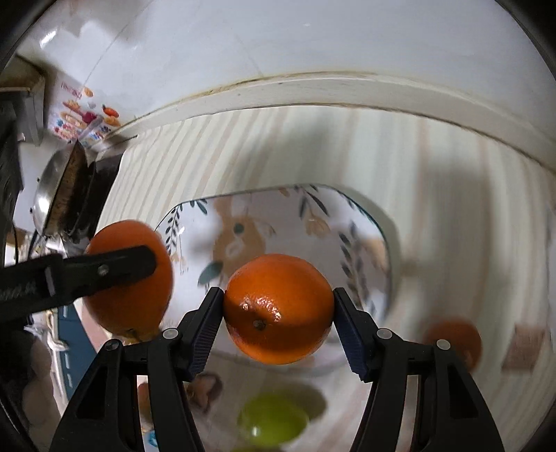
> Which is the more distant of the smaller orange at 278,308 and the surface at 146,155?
surface at 146,155
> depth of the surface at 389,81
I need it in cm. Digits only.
16.0
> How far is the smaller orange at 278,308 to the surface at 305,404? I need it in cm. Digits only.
14.2
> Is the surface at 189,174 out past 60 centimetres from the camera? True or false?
false
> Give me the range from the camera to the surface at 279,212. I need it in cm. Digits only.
20.0
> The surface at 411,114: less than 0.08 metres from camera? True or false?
false
